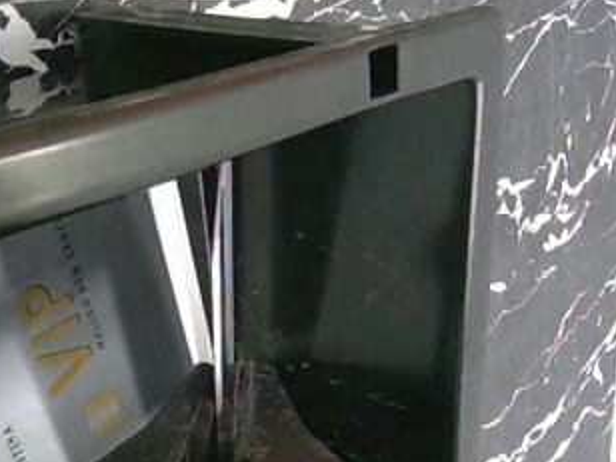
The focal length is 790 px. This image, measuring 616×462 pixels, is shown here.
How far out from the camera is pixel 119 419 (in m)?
0.180

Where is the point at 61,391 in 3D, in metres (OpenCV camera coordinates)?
(-0.054, 0.035, 0.166)

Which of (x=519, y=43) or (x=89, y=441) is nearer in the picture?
(x=89, y=441)

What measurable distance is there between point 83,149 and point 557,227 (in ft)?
0.993

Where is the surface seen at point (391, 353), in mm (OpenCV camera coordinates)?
(18, 26, 169)

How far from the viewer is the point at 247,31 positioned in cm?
13.1

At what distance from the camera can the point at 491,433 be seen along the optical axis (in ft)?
1.178

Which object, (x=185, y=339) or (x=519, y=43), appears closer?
(x=185, y=339)

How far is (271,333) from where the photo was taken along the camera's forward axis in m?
0.198

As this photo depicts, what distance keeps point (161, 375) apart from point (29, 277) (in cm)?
4.6

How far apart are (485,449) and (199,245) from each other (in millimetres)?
226

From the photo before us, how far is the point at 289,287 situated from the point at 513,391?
214 millimetres

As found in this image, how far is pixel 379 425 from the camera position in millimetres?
178

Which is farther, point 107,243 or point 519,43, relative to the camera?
point 519,43

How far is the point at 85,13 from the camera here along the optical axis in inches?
6.49

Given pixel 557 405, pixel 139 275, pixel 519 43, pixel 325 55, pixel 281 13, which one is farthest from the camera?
pixel 557 405

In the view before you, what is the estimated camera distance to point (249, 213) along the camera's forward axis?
18.8cm

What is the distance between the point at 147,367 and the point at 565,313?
0.259 metres

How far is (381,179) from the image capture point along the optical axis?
15.6 cm

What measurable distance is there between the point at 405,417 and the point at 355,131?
63 mm

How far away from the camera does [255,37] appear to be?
123mm

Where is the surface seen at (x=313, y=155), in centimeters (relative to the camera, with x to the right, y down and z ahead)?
(0.1, -1.6, 16.7)

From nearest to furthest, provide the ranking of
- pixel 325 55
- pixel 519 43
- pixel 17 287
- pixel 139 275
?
pixel 325 55
pixel 17 287
pixel 139 275
pixel 519 43
